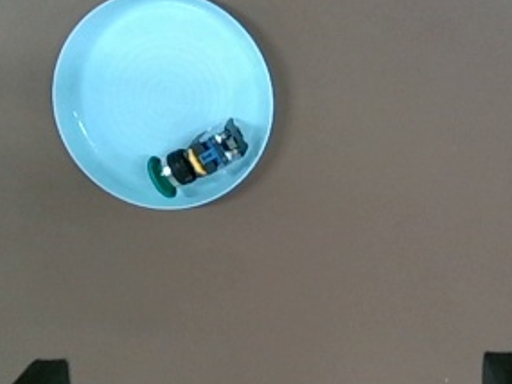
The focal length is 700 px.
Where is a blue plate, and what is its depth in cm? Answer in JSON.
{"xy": [158, 67], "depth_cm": 58.3}
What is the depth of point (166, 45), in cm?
57.8
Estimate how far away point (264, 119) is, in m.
0.574
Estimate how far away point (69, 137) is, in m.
0.583
